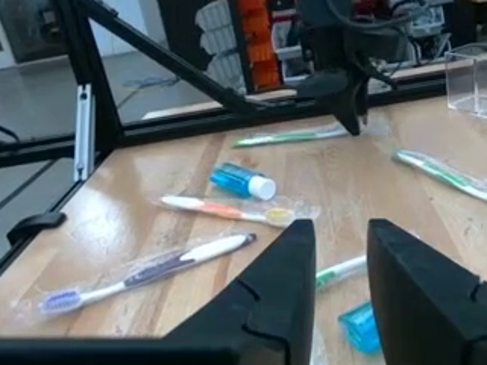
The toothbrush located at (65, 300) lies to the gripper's left.
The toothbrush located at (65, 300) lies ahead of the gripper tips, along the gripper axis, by 234 millimeters.
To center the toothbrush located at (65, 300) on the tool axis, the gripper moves 196 millimeters to the left and 196 millimeters down.
